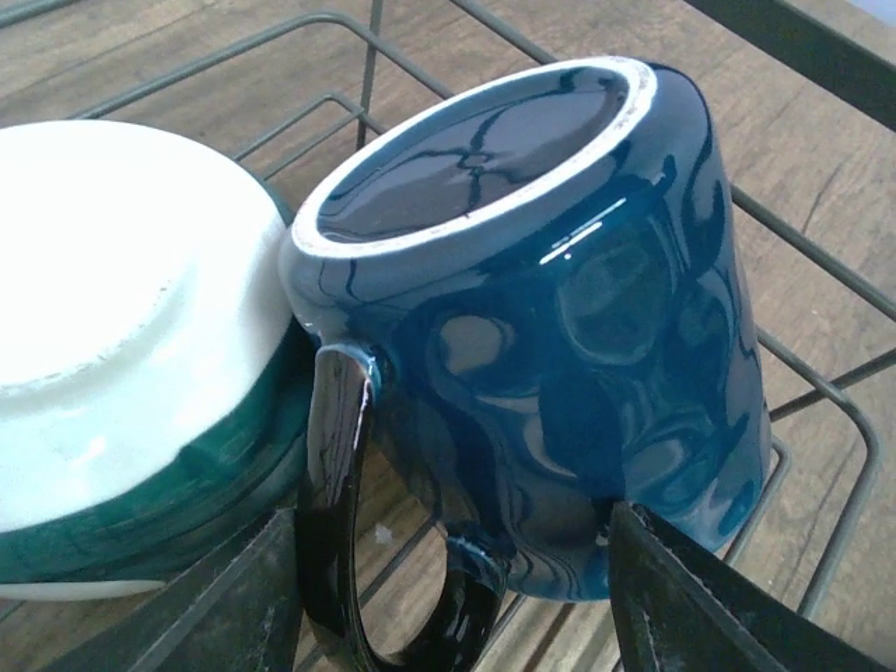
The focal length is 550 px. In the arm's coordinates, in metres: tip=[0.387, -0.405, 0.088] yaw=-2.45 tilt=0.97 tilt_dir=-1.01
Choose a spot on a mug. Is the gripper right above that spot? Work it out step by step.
Mug: at (514, 280)
Going straight down, the gripper lands at: (447, 550)
Offset right in the image ≈ 0.001 m
Offset up in the image ≈ 0.028 m
Image right, in the arm's axes = (cos(yaw), sin(yaw)) = (cos(-2.45), sin(-2.45)) = (-0.770, -0.638)
Image up, in the arm's axes = (-sin(yaw), cos(yaw)) = (0.638, -0.770)
Move = offset right × image right + offset up × image up = 0.001 × (-0.770, -0.638) + 0.028 × (0.638, -0.770) = (0.017, -0.022) m
New position = tip + move = (0.387, -0.405) + (0.017, -0.022) = (0.404, -0.427) m
Distance to move = √(0.017² + (-0.022)²) = 0.028 m
Lined up (within 0.02 m)? 0.028 ≥ 0.02, so no
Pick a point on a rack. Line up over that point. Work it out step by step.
Rack: at (865, 91)
Going straight down, the gripper lands at: (447, 550)
Offset right in the image ≈ 0.259 m
Offset up in the image ≈ 0.270 m
Image right, in the arm's axes = (cos(yaw), sin(yaw)) = (cos(-2.45), sin(-2.45)) = (-0.770, -0.638)
Image up, in the arm's axes = (-sin(yaw), cos(yaw)) = (0.638, -0.770)
Move = offset right × image right + offset up × image up = 0.259 × (-0.770, -0.638) + 0.270 × (0.638, -0.770) = (-0.027, -0.373) m
New position = tip + move = (0.387, -0.405) + (-0.027, -0.373) = (0.360, -0.778) m
Distance to move = √((-0.027)² + (-0.373)²) = 0.374 m
Lined up before moving (within 0.02 m)? 0.374 ≥ 0.02, so no
